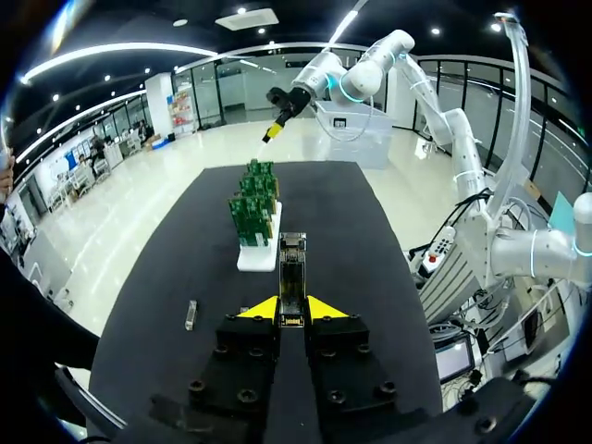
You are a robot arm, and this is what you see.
> How far away from the viewer does the module at (291, 273) sit? I need it in cm. Say it as you would aloud.
Twelve centimetres.
> Estimate the distance from the camera to the white stand at (256, 258). I need it in cm. Say it as you would aloud.
Forty centimetres.
> Give the depth of point (420, 188) relative to the camera. I need it in cm. Say it as you would aloud.
Two hundred twenty-one centimetres.
> From this vantage point, how far off is point (204, 202)? I need it in cm. Say it as you would aloud.
Sixty centimetres.
